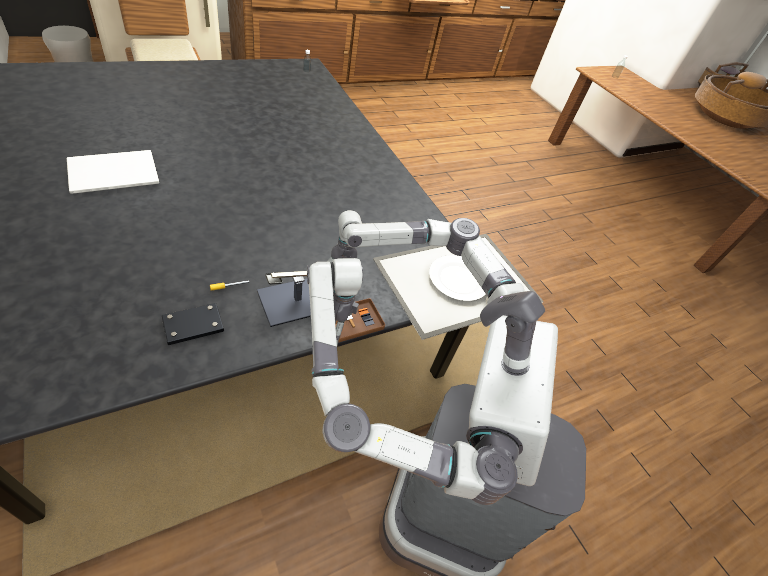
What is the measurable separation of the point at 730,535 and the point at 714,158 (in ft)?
8.103

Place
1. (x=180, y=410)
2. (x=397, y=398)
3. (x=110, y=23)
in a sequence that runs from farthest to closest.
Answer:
(x=110, y=23)
(x=397, y=398)
(x=180, y=410)

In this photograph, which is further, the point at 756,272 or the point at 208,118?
the point at 756,272

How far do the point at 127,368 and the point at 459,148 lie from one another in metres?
3.484

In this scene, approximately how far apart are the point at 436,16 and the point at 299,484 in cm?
445.2

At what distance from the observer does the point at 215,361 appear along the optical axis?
4.855 feet

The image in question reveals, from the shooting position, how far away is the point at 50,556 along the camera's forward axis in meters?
1.648

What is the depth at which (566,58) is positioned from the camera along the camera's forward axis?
480.4 cm

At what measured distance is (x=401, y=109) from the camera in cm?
448.3

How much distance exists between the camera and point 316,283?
108.9 centimetres

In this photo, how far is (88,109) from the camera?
90.58 inches

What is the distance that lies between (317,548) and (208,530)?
0.439m

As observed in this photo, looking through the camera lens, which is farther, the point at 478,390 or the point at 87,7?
the point at 87,7

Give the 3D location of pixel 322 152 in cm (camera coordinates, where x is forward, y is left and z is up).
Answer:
(240.2, 32.6, 71.7)

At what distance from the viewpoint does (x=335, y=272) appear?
1.104 metres

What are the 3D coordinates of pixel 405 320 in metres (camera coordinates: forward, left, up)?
(1.732, -0.082, -0.124)

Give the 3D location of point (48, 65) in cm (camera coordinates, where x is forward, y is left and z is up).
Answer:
(251.6, 186.0, 123.4)

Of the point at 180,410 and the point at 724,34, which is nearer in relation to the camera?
the point at 180,410

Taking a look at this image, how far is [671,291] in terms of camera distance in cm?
330.1

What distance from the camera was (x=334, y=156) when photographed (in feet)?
7.860

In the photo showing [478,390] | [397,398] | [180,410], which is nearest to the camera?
[478,390]

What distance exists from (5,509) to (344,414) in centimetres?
144.2

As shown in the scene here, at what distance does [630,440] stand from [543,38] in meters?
4.686
